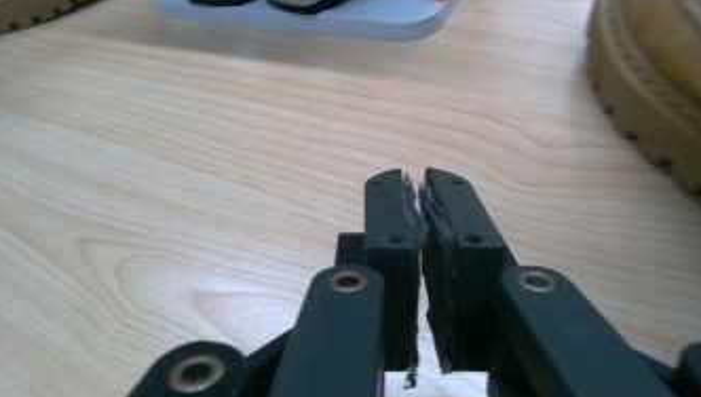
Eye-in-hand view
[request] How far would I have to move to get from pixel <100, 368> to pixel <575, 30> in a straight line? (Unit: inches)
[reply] About 11.1 inches, straight-line.
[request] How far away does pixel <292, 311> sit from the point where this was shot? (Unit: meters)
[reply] Roughly 0.170 meters.
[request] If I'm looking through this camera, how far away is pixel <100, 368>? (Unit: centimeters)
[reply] 16.9 centimeters from the camera.
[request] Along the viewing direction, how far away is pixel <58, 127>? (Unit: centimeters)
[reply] It's about 28.3 centimeters away.
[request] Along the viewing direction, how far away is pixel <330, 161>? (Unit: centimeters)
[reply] 21.8 centimeters or so.
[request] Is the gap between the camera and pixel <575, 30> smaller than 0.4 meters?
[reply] yes
